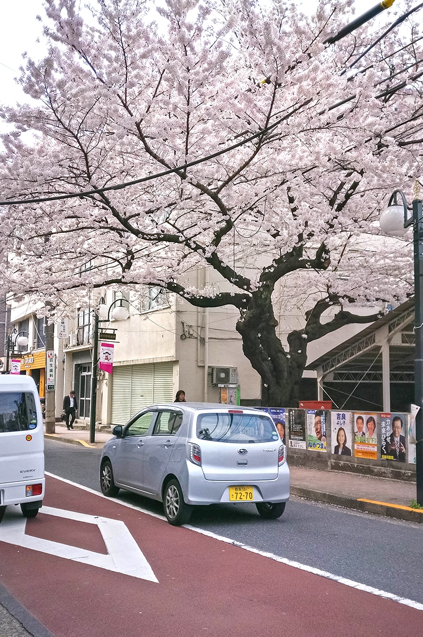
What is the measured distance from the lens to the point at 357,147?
12.0 m

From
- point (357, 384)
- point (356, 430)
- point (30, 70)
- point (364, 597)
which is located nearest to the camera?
point (364, 597)

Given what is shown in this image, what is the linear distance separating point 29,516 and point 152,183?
26.0 feet

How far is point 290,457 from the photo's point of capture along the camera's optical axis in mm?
14914

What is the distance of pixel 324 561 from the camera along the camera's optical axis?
6.53 metres

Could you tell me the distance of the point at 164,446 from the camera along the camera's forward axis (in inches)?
348

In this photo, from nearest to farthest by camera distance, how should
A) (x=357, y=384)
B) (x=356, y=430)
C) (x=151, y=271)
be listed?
(x=356, y=430) → (x=151, y=271) → (x=357, y=384)

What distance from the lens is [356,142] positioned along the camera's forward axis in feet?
39.3

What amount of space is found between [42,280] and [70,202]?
284 cm

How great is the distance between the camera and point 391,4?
6949 millimetres

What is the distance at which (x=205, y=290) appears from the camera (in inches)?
834

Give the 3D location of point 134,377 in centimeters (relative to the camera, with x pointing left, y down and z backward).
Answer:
(330, 253, -2602)

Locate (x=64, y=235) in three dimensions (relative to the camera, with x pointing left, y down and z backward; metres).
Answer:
(4.06, -2.31, -16.80)

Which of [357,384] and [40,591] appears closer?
[40,591]

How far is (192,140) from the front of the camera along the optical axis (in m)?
12.0

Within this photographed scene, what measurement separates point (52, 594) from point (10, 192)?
9417 millimetres

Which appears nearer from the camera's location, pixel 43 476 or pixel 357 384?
pixel 43 476

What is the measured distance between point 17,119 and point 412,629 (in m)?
10.4

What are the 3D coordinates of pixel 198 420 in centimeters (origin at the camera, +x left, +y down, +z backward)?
(18, 144, -856)

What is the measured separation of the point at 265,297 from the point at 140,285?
584cm

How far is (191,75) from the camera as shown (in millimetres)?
10320

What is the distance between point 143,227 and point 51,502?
741cm

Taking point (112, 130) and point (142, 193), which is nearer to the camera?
point (112, 130)
